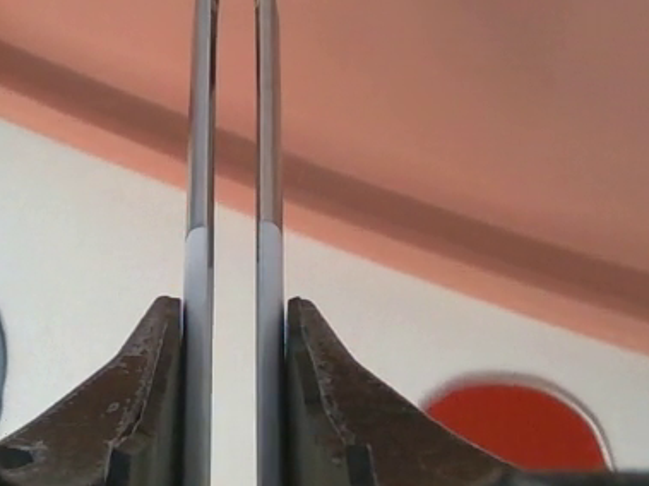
what depth is point x=350, y=137 at
(A) 0.134 metres
(B) 0.267 metres

B

what depth is point x=509, y=120 at
(A) 0.869 metres
(B) 0.393 metres
(C) 0.264 metres
(D) 0.584 metres

C

what depth is point x=81, y=124 at
(A) 0.247 metres
(B) 0.437 metres

A

what depth is point x=69, y=235 at
(A) 0.286 metres
(B) 0.141 metres

A

what depth is point x=345, y=149 at
(A) 0.498 metres
(B) 0.077 metres
(C) 0.267 metres
(D) 0.143 metres

C

